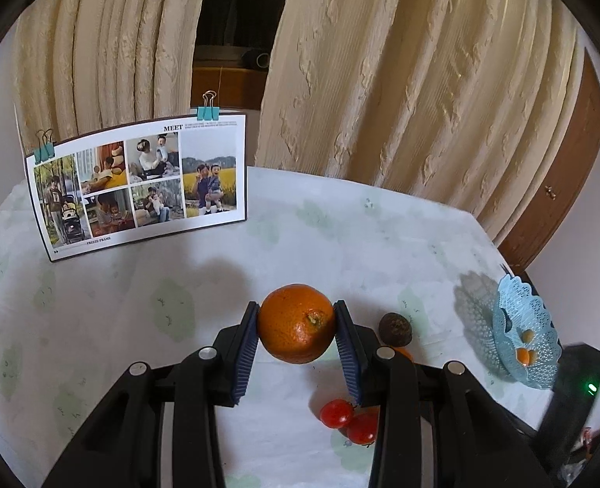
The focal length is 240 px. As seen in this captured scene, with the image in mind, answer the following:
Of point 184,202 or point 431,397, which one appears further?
point 184,202

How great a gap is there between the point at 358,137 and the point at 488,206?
0.669 metres

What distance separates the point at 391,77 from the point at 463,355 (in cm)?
62.1

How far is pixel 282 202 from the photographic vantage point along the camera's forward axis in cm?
37.1

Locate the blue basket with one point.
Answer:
[527,336]

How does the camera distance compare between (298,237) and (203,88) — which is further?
(203,88)

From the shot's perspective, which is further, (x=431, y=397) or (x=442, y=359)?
(x=442, y=359)

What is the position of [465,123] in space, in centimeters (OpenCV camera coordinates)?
(56.7, -41.1, 59.9)

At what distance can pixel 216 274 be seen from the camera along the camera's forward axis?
254 mm

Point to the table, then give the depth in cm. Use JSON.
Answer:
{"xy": [338, 238], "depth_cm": 34.1}

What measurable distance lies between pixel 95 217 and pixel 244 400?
26.0cm

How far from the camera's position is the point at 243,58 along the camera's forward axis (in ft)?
1.637

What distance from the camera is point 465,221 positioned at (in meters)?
0.503

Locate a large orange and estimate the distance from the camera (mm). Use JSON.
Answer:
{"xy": [296, 329], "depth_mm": 94}

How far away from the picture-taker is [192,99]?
50.3cm

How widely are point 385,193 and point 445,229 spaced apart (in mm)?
159

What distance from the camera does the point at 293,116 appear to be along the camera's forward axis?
1.797 feet

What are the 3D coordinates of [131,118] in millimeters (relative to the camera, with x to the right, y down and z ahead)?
(-377, -285, 387)

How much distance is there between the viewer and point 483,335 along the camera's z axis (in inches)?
10.43

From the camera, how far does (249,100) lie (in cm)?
54.8
